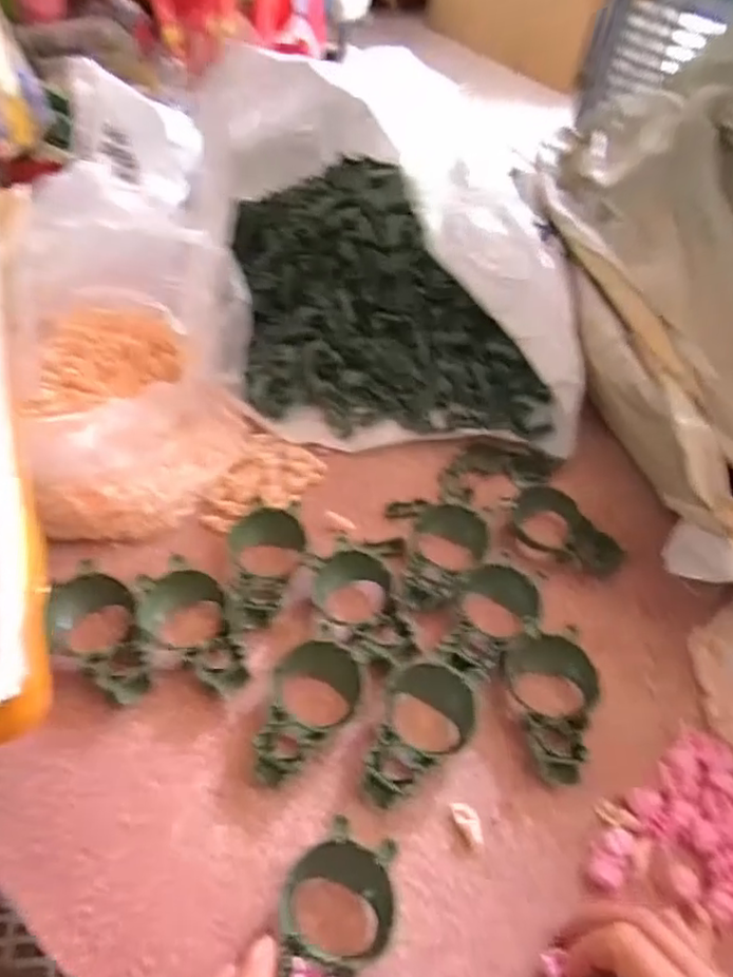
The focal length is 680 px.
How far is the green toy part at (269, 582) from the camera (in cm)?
49.7
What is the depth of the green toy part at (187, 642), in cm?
45.9
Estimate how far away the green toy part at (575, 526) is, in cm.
54.4
